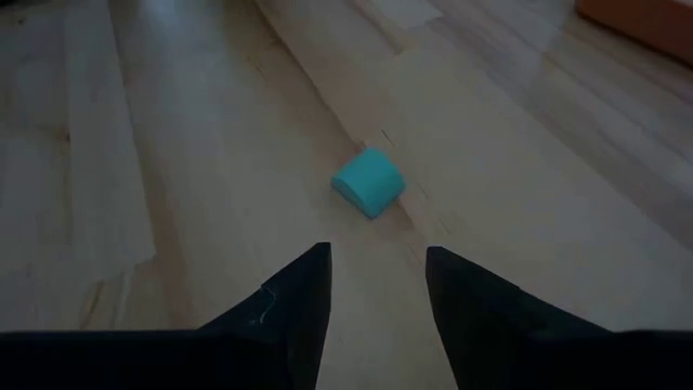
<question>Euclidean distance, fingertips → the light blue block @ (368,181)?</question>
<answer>95 mm</answer>
